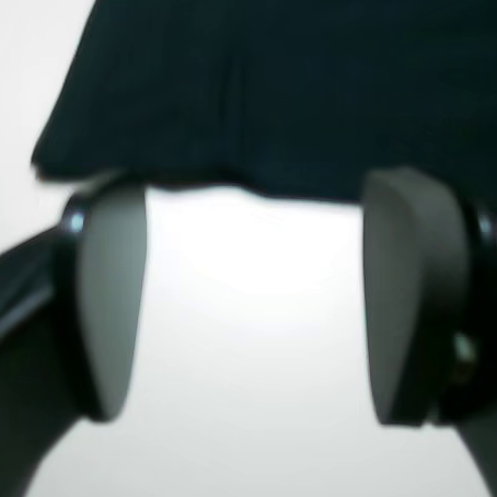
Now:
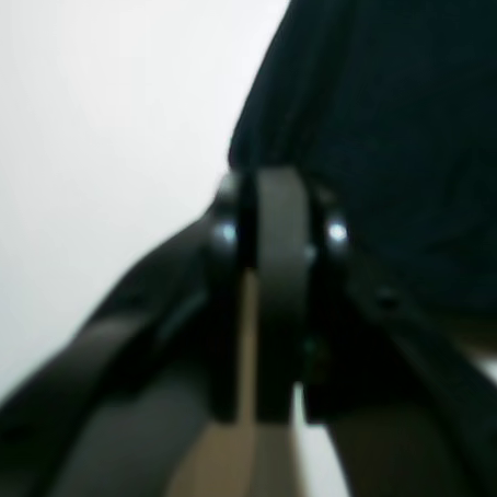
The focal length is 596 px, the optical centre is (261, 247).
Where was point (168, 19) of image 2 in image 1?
out of view
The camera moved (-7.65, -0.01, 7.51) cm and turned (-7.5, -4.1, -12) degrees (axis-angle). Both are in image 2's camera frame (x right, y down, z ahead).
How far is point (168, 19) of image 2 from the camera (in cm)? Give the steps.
Same point in image 1: out of view, so can't triangulate
Depth ~ 16.9 cm
